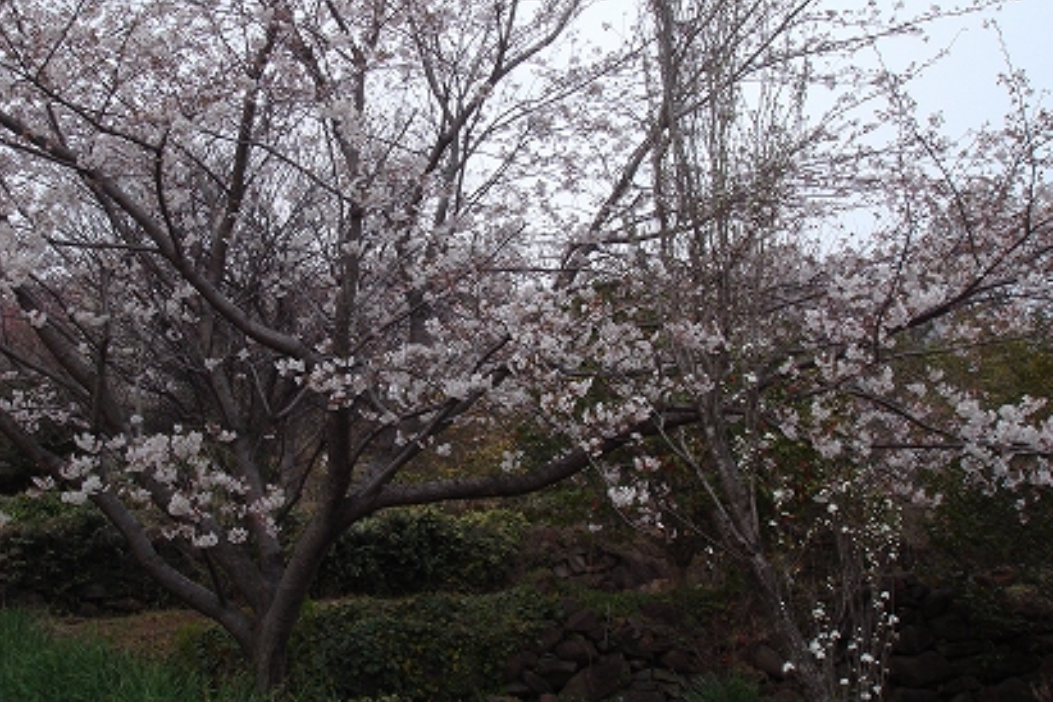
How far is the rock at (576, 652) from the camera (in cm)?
841.4
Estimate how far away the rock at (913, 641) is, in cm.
922.7
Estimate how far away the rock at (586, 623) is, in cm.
849.2
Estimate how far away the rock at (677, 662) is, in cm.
849.2
